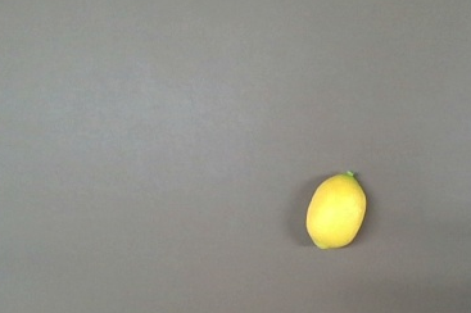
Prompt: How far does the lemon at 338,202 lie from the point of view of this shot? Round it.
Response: About 55 cm.

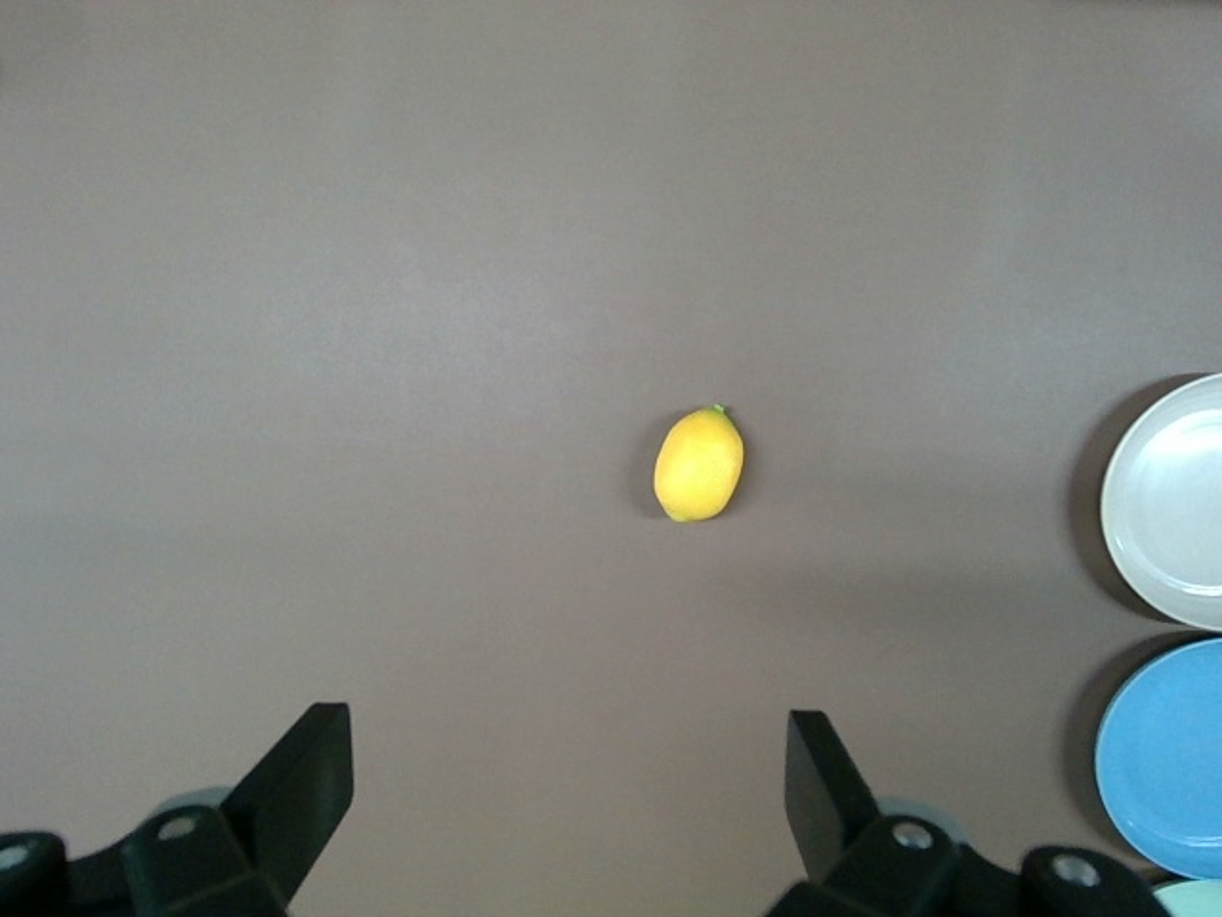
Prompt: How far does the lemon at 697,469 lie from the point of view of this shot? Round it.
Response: About 54 cm.

